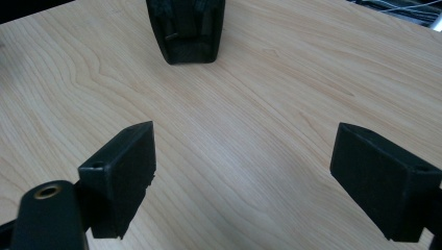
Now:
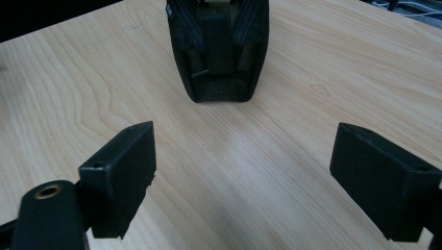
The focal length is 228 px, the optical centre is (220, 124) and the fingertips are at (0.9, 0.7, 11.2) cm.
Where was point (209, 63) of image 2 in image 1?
[177, 27]
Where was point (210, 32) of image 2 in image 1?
[176, 0]
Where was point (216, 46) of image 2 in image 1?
[181, 11]
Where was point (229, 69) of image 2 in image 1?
[193, 31]
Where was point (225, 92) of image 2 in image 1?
[194, 54]
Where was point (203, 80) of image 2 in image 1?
[175, 43]
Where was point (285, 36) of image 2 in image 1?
[244, 15]
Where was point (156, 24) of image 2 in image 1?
[137, 8]
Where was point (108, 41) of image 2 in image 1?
[95, 22]
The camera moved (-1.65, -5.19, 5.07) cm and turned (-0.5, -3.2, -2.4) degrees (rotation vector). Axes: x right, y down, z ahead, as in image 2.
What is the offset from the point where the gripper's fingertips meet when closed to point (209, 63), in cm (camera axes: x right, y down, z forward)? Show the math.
Match in image 1: (177, 27)
Lens distortion: small
With the camera's turn undone = (177, 27) rotated by (0.5, 3.2, 2.4) degrees = (194, 24)
Parallax in y = 24 - 63 = -39 px
Pixels from centre = 24 - 124 = -100 px
Depth = (focal length · move down - pixels from centre · move ahead) / parallax = (228 · (-5.19) - (-100) · 5.07) / (-39) = (-1183.32 - (-507)) / (-39) = -676.32 / (-39) = 17.3 cm
Right of the camera = (x - centre x) · depth / focal length = (209 - 220) · 17.3 / 228 = -0.8 cm
Down from the camera = (y - centre y) · depth / focal length = (63 - 124) · 17.3 / 228 = -4.6 cm
Offset = (right, down, depth) - fingertips = (-0.8, -4.6, 17.3) - (0.9, 0.7, 11.2) = (-1.7, -5.3, 6.1) cm
Between the fingers? no
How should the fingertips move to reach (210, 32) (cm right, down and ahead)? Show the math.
Match in image 1: (176, 0)
Lens distortion: small
With the camera's turn undone = (176, 0) rotated by (0.5, 3.2, 2.4) degrees = (194, -3)
Parallax in y = -3 - 32 = -35 px
Pixels from centre = -3 - 124 = -127 px
Depth = (focal length · move down - pixels from centre · move ahead) / parallax = (228 · (-5.19) - (-127) · 5.07) / (-35) = (-1183.32 - (-643.89)) / (-35) = -539.43 / (-35) = 15.4 cm
Right of the camera = (x - centre x) · depth / focal length = (210 - 220) · 15.4 / 228 = -0.7 cm
Down from the camera = (y - centre y) · depth / focal length = (32 - 124) · 15.4 / 228 = -6.2 cm
Offset = (right, down, depth) - fingertips = (-0.7, -6.2, 15.4) - (0.9, 0.7, 11.2) = (-1.6, -6.9, 4.2) cm
Between the fingers? no
